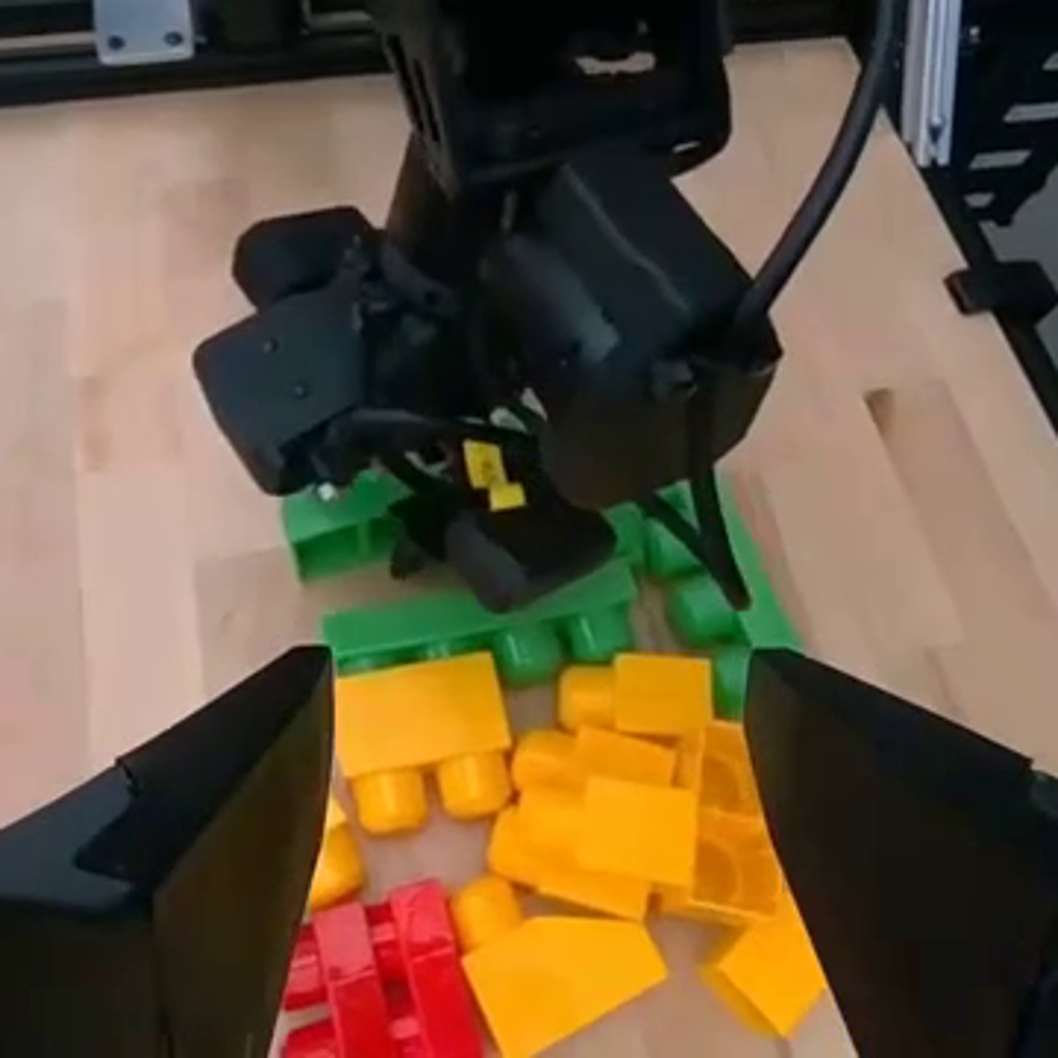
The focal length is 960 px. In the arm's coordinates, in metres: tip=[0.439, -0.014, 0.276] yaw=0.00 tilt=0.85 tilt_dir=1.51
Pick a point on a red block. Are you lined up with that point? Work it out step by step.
Red block: pixel (389, 938)
Spot straight below the gripper: (446, 939)
Offset right in the picture ≈ -0.020 m
Offset up in the picture ≈ 0.001 m
Picture right, in the arm's axes = (cos(yaw), sin(yaw)) = (cos(0.00), sin(0.00)) = (1.000, 0.000)
Picture up, in the arm's axes = (-sin(yaw), cos(yaw)) = (0.000, 1.000)
Move = offset right · picture right + offset up · picture up = -0.020 · (1.000, 0.000) + 0.001 · (0.000, 1.000) = (-0.020, 0.001) m
Goal = tip + move = (0.439, -0.014) + (-0.020, 0.001) = (0.419, -0.013) m
Distance to move = √((-0.020)² + 0.001²) = 0.02002 m
Lined up (within 0.02 m)? 0.02002 ≥ 0.02, so no
